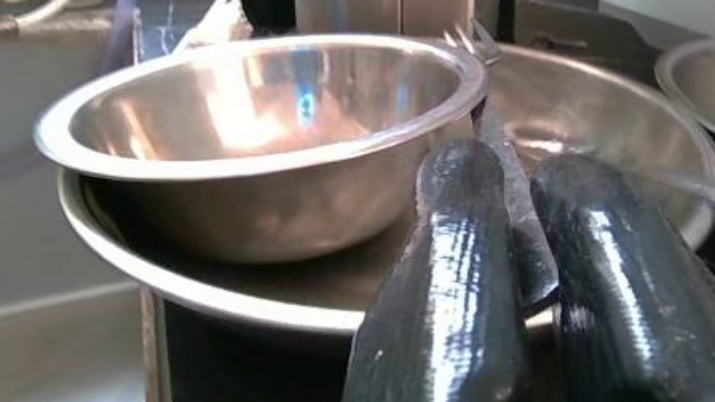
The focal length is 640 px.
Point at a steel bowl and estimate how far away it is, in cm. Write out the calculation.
Position in the image: (291, 189)
Edge pixels: (61, 165), (438, 138)
Apparent span = √((438 − 61)² + (165 − 138)²) = 378 px
True span ≈ 9.0 cm
Distance from the camera = focal length × true span / apparent span = 640 × 9.0 / 378 = 15.2 cm
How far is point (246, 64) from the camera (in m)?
0.219
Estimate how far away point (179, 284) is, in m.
0.126
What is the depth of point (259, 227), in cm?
15.8
